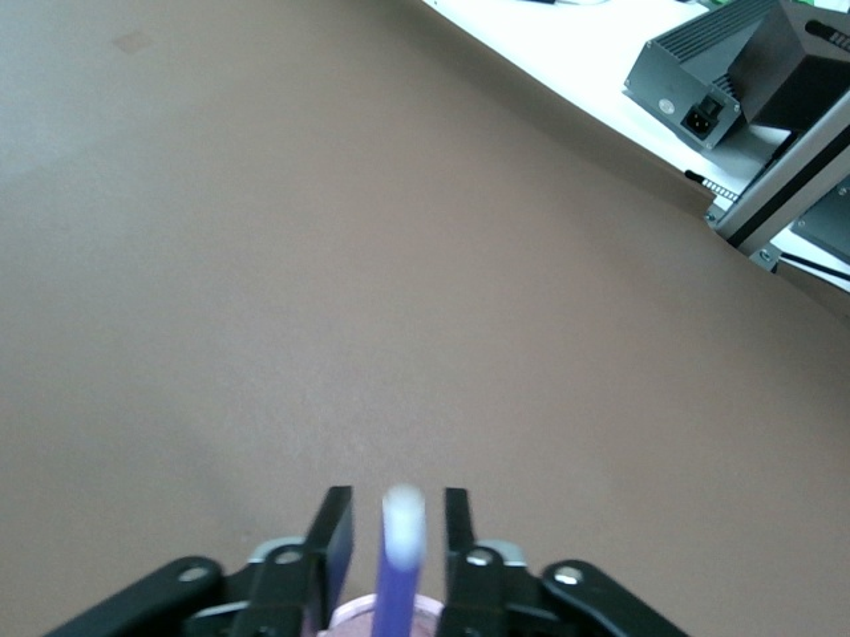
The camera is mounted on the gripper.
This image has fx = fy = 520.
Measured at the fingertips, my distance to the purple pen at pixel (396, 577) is 2.5 cm.
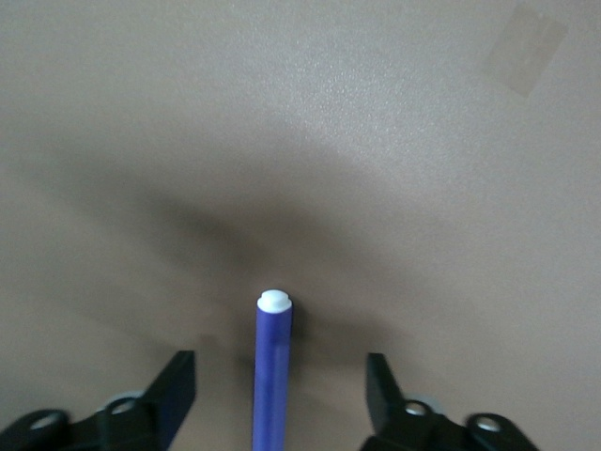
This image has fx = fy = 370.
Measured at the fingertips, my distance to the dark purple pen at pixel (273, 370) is 0.8 cm.
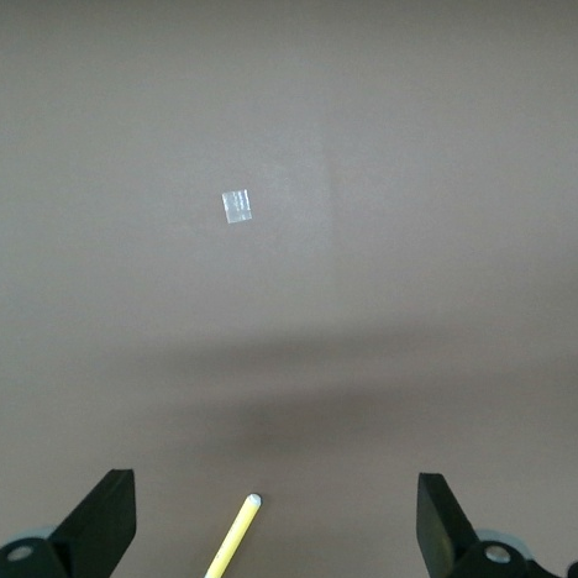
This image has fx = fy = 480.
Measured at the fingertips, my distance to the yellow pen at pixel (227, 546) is 38.5 cm.
